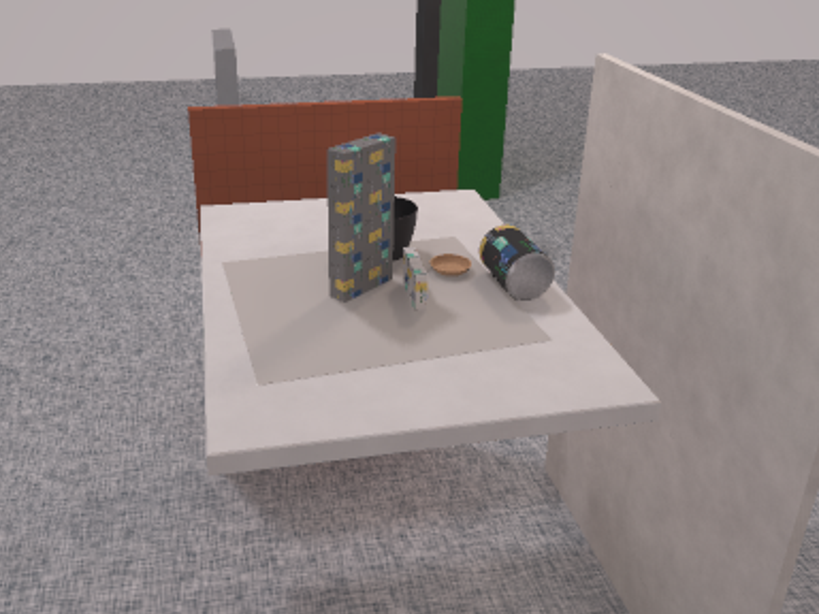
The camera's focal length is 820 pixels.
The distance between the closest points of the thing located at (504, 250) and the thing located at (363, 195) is 0.13 m.
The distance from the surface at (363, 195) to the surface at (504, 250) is 0.22 m.
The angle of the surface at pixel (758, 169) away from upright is 0 degrees.
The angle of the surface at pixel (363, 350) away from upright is 90 degrees.
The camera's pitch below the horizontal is 29 degrees.
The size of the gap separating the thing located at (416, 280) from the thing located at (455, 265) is 0.03 m.
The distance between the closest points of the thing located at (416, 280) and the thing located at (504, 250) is 0.10 m.
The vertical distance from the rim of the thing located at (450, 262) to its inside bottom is 0.01 m.
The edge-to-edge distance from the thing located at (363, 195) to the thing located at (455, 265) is 0.06 m.
